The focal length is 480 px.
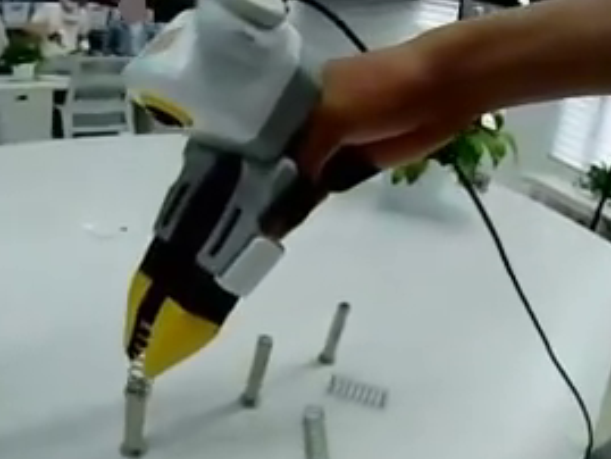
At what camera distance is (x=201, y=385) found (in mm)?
349

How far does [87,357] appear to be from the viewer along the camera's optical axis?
34.2cm

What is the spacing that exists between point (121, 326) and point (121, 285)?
0.077 meters

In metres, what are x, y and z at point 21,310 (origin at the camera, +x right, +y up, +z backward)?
(-0.257, -0.067, -0.378)

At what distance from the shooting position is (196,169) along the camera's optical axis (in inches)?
10.20

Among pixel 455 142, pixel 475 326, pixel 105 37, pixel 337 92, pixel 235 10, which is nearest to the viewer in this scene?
pixel 235 10

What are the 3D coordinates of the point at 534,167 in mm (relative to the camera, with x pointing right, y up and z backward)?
(2745, 847, -5240)

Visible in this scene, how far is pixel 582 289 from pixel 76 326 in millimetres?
963

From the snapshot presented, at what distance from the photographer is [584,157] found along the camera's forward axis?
4847 millimetres

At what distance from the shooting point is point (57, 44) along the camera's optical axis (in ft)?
12.193

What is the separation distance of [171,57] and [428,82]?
124 millimetres

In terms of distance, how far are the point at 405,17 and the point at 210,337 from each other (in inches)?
275.73

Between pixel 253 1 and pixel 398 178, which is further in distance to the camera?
pixel 398 178

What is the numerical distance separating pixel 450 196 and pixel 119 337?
1167mm

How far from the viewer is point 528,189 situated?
3410mm

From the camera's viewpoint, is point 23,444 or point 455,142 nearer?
point 23,444

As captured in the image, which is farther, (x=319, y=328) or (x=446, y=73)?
(x=319, y=328)

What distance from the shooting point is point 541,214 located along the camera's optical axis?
5.430ft

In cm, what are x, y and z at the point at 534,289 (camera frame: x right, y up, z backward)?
(42.0, -8.5, -79.8)

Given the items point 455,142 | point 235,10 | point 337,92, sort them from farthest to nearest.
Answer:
point 455,142
point 337,92
point 235,10

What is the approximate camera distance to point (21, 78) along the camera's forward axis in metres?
2.983

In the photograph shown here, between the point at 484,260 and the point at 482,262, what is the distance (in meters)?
0.017

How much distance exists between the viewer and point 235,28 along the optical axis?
178 millimetres
